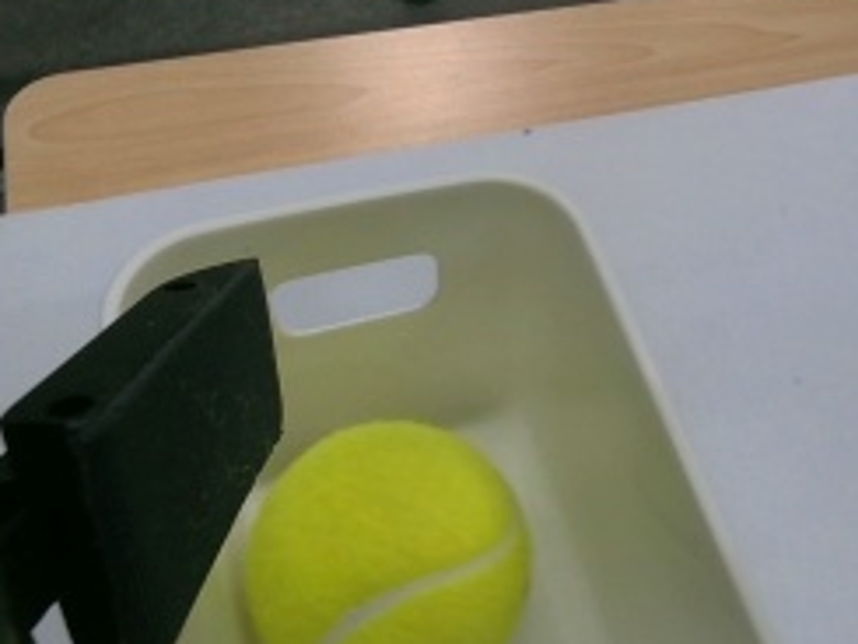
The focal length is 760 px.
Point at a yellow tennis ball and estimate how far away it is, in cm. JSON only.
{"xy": [386, 565], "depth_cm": 15.5}
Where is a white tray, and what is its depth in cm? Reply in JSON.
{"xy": [611, 327], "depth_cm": 15.7}
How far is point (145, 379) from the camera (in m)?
0.072
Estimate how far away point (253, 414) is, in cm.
9.4
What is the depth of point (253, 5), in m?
1.378
